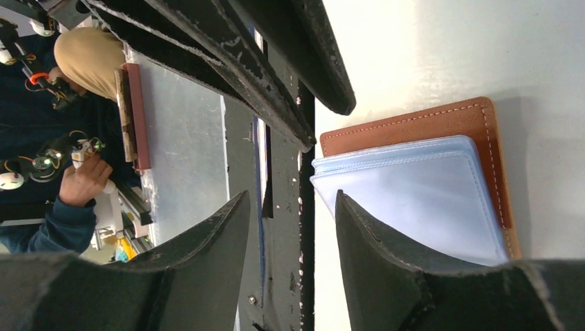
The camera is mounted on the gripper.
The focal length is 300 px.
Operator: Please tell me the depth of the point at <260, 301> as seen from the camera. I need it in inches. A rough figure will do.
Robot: 13 in
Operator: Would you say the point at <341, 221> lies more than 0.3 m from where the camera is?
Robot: no
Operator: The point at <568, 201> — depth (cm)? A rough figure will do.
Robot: 12 cm
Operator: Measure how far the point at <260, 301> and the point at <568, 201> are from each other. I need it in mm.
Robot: 285 mm
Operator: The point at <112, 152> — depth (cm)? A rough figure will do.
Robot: 88 cm
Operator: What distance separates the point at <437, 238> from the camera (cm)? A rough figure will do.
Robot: 15 cm
